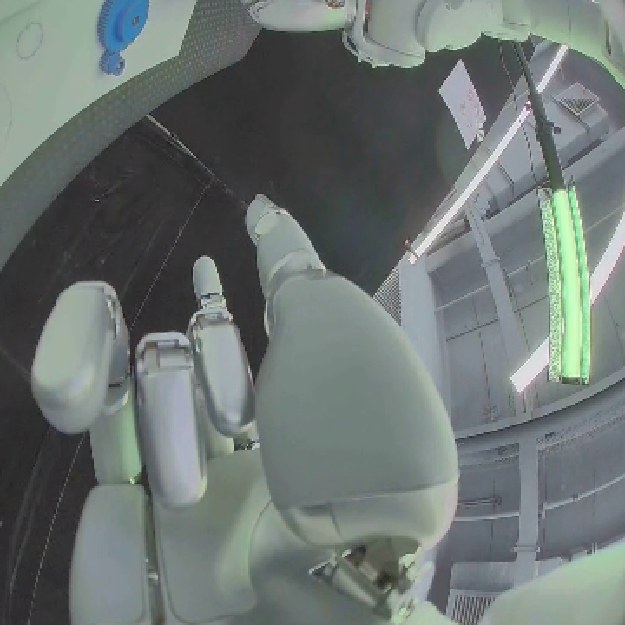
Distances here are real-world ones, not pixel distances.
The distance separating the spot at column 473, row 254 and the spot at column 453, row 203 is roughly 91 cm.
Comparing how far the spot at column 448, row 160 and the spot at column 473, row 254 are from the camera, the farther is the spot at column 473, row 254.
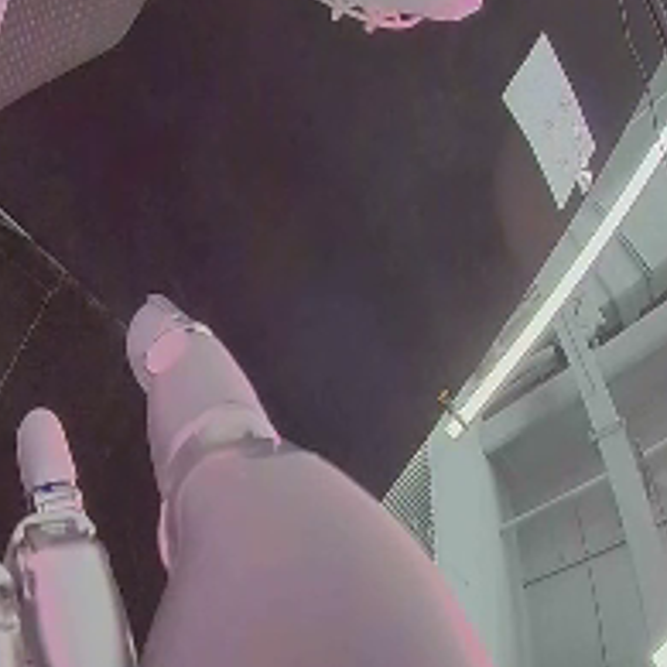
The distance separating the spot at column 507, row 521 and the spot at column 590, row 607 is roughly 68 cm.
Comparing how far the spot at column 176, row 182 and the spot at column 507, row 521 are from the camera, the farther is the spot at column 507, row 521.
